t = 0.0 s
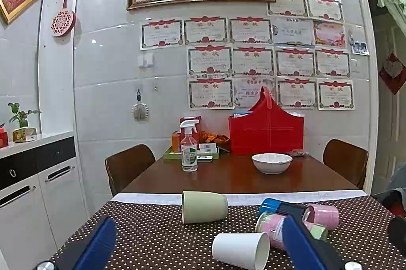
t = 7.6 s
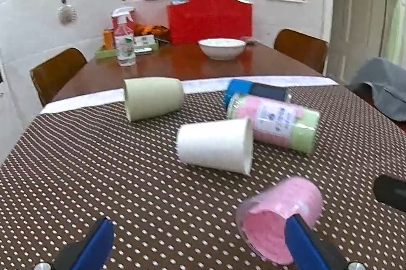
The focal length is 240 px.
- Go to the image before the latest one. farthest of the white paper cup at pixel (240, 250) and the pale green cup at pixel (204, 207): The pale green cup.
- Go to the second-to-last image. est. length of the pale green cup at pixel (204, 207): 11.1 centimeters.
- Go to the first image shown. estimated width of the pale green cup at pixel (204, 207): 7.7 centimeters.
